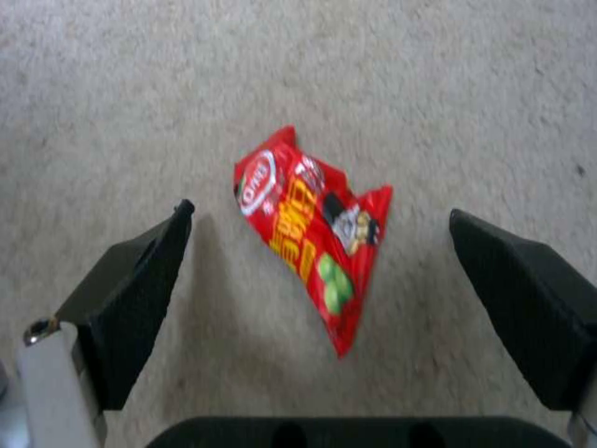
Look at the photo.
Range to the small red packet located at (314, 249)?
A: 5.8 centimetres
B: 11.1 centimetres
B
How far back from the lens is the spot at pixel (530, 168)?
A: 6.7 centimetres
B: 13.2 centimetres
B
Depth to the spot at pixel (94, 134), please.
A: 28.9 centimetres
B: 14.2 centimetres
C: 7.0 centimetres
B
Could you estimate how much farther the spot at pixel (116, 35) is from the camera than the spot at pixel (488, 191)?
A: 0.3 centimetres
B: 0.6 centimetres
C: 2.2 centimetres
D: 1.1 centimetres
C
